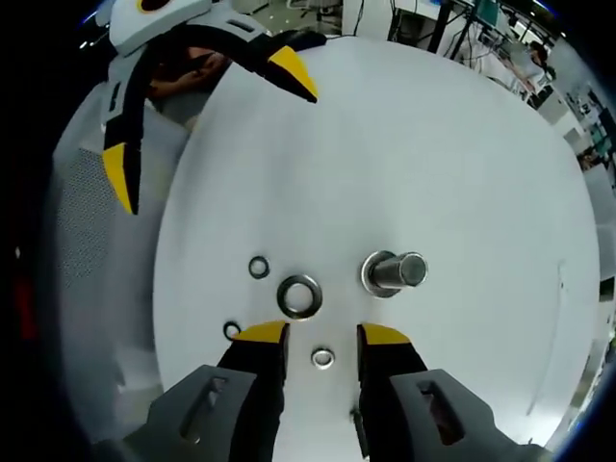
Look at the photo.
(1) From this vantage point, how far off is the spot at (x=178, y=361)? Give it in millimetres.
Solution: ~144 millimetres
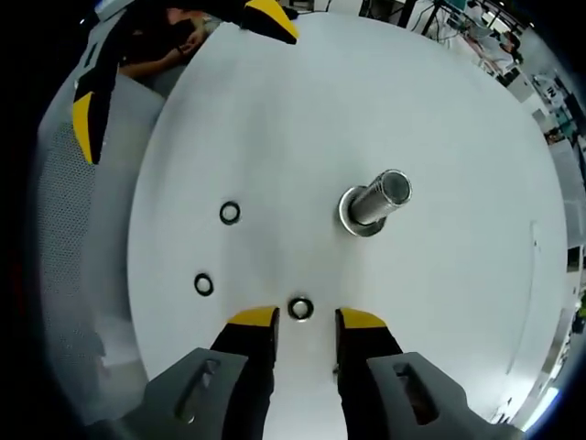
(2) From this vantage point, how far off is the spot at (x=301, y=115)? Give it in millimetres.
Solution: ~160 millimetres
